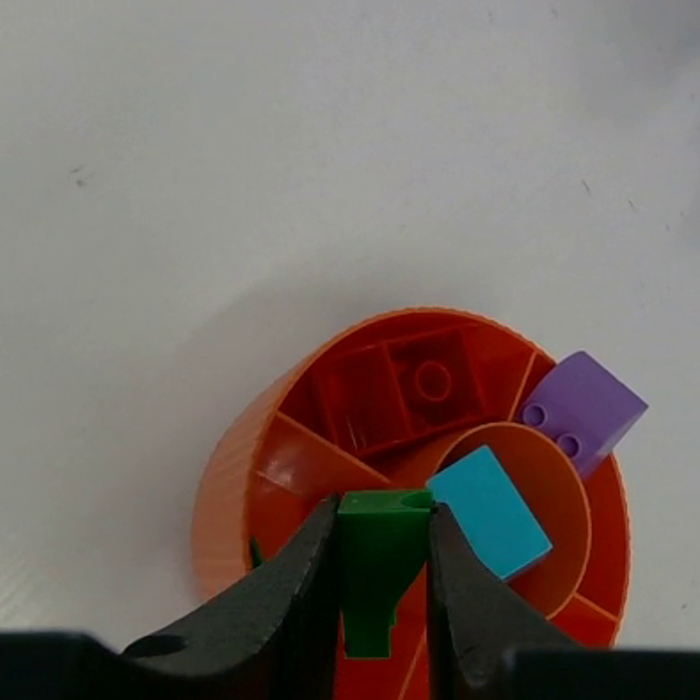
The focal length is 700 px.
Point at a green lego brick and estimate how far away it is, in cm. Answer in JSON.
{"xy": [372, 587], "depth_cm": 14.2}
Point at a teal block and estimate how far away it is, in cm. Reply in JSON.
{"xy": [487, 512], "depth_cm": 17.5}
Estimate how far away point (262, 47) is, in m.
0.334
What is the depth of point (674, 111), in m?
0.466
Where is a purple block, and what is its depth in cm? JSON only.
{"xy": [585, 411], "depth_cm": 23.7}
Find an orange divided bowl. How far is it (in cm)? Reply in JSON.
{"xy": [230, 489], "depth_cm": 20.5}
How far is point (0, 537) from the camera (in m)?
0.248
